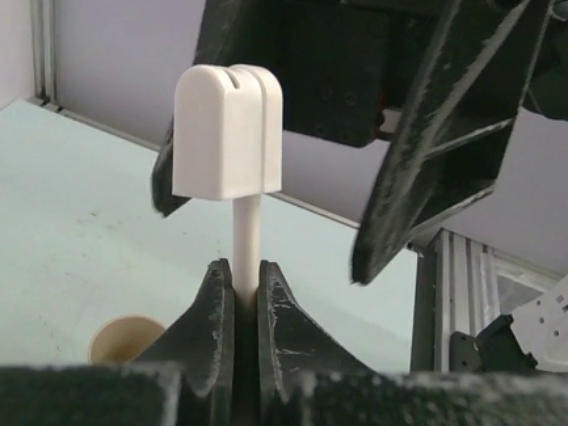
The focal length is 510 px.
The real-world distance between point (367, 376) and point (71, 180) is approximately 29.9 inches.
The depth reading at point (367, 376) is 1.3 inches.
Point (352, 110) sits 7.3 inches from the camera.
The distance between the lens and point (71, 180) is 28.5 inches.
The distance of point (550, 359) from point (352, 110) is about 17.4 inches.
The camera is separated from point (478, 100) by 6.1 inches.
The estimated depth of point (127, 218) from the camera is 27.7 inches.
